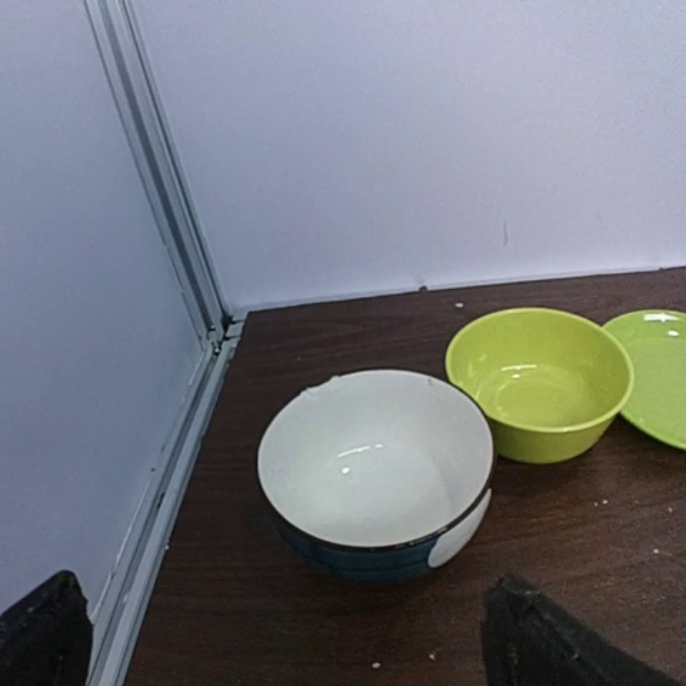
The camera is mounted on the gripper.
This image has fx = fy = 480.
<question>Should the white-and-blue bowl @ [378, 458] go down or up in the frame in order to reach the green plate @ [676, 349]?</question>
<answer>up</answer>
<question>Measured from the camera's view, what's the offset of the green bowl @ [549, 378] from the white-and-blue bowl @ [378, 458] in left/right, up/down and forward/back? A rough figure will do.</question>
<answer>right: 13 cm, then up: 4 cm, then forward: 3 cm</answer>
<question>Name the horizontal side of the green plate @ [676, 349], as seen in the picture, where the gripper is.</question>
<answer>left</answer>
